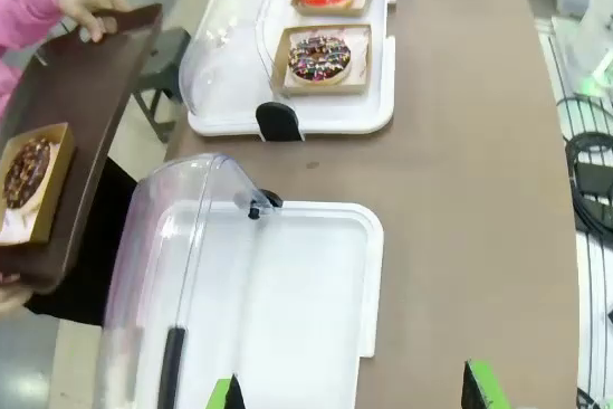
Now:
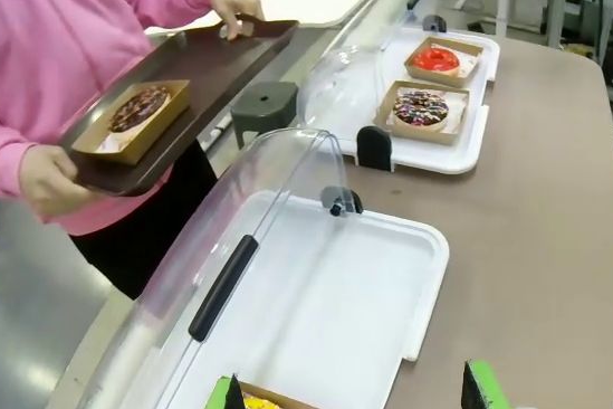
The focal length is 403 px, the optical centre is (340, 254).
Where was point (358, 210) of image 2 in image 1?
[278, 205]
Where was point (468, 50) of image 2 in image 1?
out of view
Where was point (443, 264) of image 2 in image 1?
[379, 246]
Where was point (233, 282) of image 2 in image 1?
[175, 378]
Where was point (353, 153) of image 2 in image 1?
[257, 132]
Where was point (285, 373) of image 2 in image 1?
[253, 395]
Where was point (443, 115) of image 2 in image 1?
[346, 61]
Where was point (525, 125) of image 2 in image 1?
[439, 49]
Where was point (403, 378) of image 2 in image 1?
[365, 373]
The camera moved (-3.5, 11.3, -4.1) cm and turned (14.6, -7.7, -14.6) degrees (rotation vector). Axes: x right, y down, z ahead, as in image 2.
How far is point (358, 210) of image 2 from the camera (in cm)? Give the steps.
Same point in image 1: (278, 205)
Lens distortion: small
Corrected for the turn = (278, 205) rotated by (-14.6, 7.7, 14.6) degrees = (334, 300)
Disparity in y = 300 - 210 = 90 px
Pixels from centre = 300 - 254 = 46 px
Depth = (focal length * move down - pixels from centre * move ahead) / disparity = (403 * 11.3 - 46 * (-4.1)) / 90 = (4553.9 - (-188.6)) / 90 = 4742.5 / 90 = 52.7 cm
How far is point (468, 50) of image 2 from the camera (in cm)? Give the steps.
Same point in image 1: out of view, so can't triangulate
Depth ≈ 76.8 cm
